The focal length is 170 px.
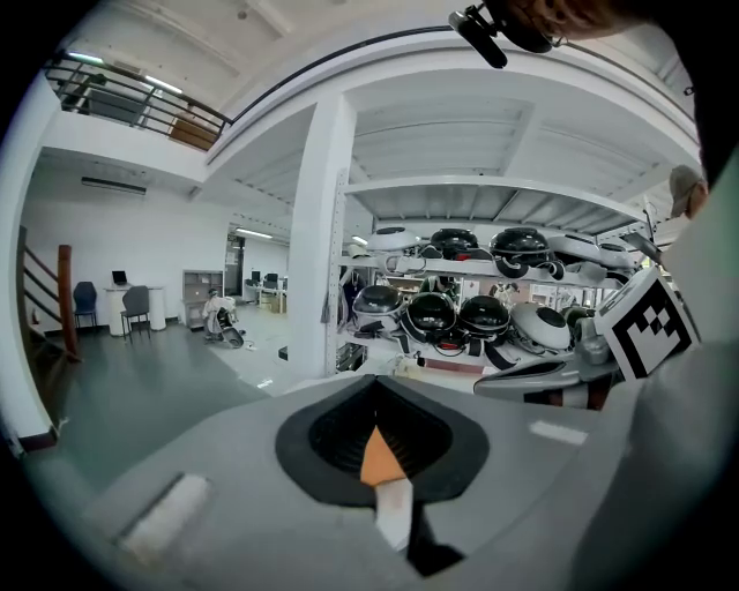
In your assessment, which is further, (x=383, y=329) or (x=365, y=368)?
(x=365, y=368)

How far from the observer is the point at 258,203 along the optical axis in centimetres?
310.5

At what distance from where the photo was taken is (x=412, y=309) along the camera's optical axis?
3.163 feet

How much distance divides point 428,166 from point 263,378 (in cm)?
351.6

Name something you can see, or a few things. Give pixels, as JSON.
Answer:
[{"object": "pillow", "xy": [378, 456]}]

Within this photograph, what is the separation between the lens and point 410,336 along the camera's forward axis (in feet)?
2.932

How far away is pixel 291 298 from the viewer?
0.963m

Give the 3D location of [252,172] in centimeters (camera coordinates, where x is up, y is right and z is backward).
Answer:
(185.3, -185.4, -207.8)

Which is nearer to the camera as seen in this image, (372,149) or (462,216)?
(462,216)

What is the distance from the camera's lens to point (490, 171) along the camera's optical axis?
1.790 meters

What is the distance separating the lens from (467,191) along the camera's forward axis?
0.767 m

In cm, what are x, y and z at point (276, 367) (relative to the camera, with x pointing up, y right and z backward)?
(-108.8, -134.5, -217.2)

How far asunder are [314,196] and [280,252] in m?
5.117

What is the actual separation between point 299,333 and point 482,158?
264.8 centimetres

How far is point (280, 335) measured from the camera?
3418mm

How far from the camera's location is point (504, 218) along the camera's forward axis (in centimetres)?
106.2

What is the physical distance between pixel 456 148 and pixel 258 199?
3558 mm

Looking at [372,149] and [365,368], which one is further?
[372,149]
